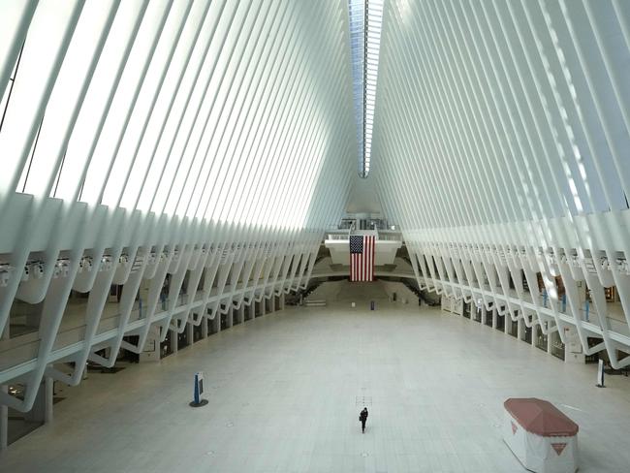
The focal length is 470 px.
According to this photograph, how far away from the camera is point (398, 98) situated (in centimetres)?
2633

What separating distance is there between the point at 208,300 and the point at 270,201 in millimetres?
5852

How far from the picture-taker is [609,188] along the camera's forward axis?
1023cm

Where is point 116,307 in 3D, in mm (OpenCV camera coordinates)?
(-7419, 2666, 17484)

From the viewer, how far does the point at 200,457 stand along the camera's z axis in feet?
38.4

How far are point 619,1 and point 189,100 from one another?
30.4ft

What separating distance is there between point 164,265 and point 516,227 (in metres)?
12.7

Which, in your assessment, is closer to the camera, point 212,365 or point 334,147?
point 212,365

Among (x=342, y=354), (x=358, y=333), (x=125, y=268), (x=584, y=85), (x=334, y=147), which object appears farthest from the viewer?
(x=334, y=147)

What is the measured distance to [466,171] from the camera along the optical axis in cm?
1955

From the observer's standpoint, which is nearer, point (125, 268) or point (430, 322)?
point (125, 268)

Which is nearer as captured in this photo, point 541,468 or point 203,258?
point 541,468

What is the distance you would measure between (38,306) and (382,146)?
2612 cm

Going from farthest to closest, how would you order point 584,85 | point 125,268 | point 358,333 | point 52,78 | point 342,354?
point 358,333 → point 342,354 → point 125,268 → point 584,85 → point 52,78

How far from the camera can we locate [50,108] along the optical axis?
8156mm

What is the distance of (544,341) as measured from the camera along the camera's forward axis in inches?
901

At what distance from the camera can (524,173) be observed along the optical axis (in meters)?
14.6

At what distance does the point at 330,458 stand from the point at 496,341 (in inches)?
637

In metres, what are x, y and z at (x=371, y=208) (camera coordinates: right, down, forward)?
(6.06, -2.95, 49.91)

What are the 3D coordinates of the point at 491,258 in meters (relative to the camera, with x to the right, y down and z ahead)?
(8.43, 1.04, 22.25)

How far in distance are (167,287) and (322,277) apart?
2346 cm

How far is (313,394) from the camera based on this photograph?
53.5 feet

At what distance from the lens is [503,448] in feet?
39.8
